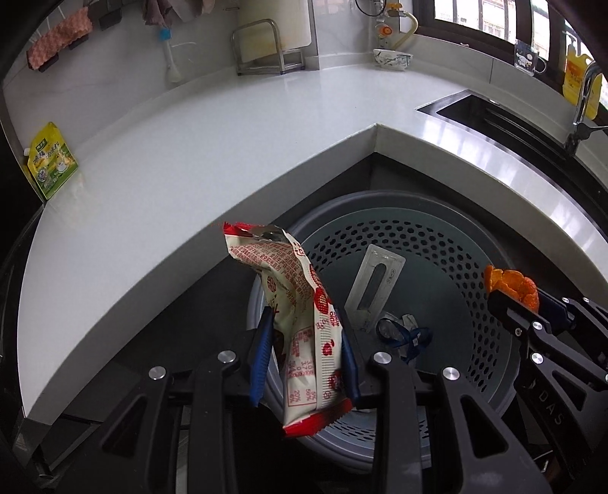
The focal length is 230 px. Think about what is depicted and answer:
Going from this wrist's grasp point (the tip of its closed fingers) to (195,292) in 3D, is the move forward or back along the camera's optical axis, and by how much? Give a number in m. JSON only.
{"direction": "forward", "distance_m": 0.037}

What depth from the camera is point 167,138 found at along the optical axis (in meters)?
0.265

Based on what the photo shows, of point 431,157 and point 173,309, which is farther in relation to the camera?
point 431,157

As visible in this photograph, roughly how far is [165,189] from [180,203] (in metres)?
0.037

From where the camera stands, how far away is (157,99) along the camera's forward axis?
432 millimetres

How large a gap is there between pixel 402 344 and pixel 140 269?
14.52 inches

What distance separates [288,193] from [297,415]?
6.15 inches

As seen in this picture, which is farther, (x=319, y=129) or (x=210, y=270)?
(x=319, y=129)

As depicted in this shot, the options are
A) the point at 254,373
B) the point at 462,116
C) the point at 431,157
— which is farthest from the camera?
the point at 462,116

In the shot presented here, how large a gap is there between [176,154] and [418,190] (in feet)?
0.942

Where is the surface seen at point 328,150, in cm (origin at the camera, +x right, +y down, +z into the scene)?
(2.1, -8.9, 18.5)

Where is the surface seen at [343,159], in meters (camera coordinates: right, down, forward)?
(0.038, -0.091, 0.208)

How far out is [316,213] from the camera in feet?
0.741

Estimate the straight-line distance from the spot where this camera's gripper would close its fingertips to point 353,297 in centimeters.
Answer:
20.5

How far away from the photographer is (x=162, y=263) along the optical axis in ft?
0.417

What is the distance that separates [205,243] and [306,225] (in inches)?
4.08

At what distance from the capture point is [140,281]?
0.391 ft

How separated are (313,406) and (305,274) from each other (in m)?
0.055

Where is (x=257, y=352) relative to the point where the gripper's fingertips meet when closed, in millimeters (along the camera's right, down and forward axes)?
(-17, 1, -51)

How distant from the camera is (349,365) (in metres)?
0.072

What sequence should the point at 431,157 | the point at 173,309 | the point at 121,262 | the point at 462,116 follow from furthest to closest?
1. the point at 462,116
2. the point at 431,157
3. the point at 173,309
4. the point at 121,262

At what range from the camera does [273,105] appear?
0.276m

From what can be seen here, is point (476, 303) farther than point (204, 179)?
Yes

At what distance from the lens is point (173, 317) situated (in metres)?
0.161

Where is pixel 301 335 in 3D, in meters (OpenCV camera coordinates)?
(-0.001, 0.032, 0.088)

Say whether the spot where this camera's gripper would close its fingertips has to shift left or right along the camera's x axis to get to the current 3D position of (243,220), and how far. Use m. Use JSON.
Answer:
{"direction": "left", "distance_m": 0.043}

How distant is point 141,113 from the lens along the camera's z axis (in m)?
0.422
